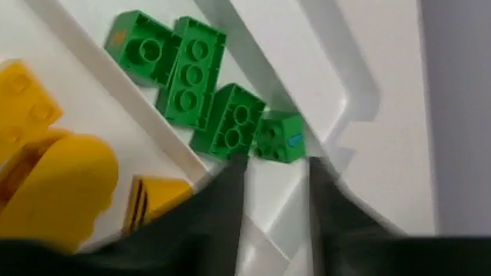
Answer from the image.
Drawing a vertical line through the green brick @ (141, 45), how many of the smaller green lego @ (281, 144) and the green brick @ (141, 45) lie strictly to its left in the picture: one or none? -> none
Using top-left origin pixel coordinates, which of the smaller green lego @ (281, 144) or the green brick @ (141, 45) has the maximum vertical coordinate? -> the smaller green lego
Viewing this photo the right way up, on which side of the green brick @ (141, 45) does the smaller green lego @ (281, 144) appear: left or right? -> right
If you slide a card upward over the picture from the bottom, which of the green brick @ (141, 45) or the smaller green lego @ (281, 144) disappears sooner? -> the smaller green lego
